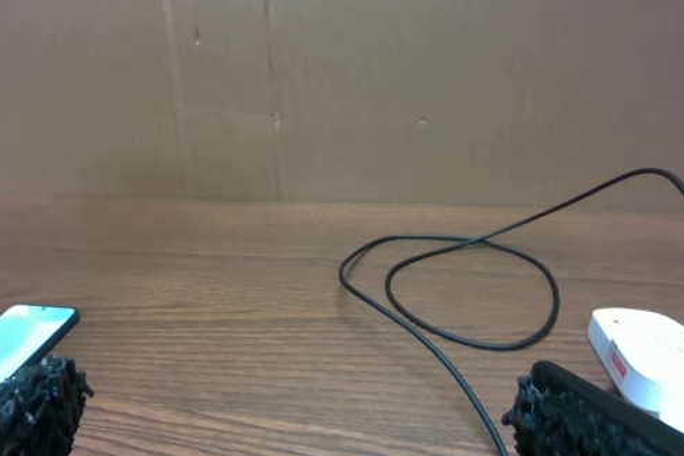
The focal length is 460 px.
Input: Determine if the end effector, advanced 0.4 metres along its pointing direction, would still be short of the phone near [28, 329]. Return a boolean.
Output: False
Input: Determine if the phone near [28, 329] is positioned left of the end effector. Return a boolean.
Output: True
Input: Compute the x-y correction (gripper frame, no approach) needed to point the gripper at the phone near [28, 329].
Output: 0.249 metres to the left, then 0.187 metres down
